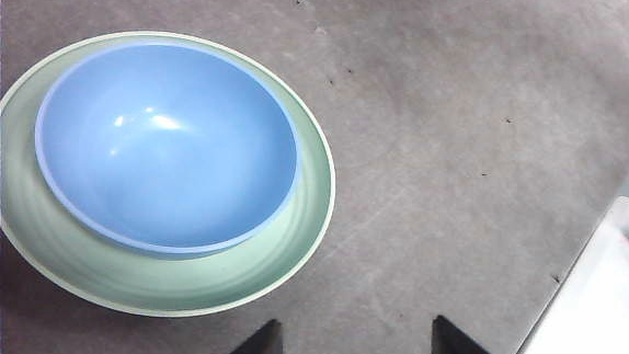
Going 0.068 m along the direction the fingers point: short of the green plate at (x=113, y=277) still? Yes.
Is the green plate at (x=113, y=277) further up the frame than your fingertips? Yes.
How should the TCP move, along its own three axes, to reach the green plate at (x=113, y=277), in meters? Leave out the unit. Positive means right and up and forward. -0.127, -0.050, 0.123
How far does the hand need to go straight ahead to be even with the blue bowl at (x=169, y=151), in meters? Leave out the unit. 0.212
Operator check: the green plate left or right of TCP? left
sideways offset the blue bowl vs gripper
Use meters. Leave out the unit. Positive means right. -0.124
